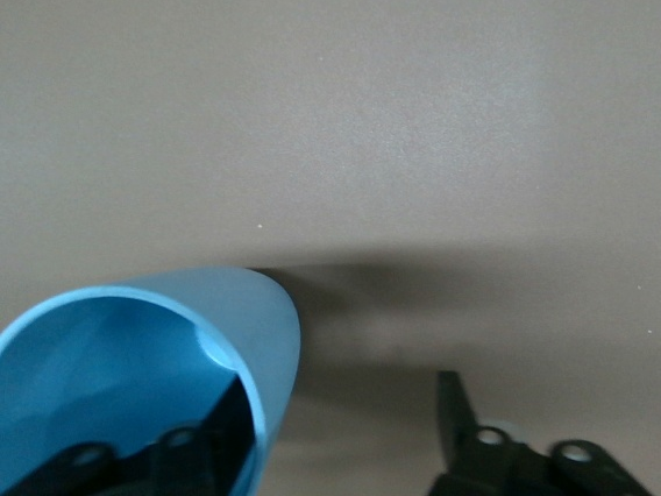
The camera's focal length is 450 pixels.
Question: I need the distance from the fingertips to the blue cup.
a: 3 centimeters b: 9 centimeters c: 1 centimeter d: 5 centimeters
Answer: b

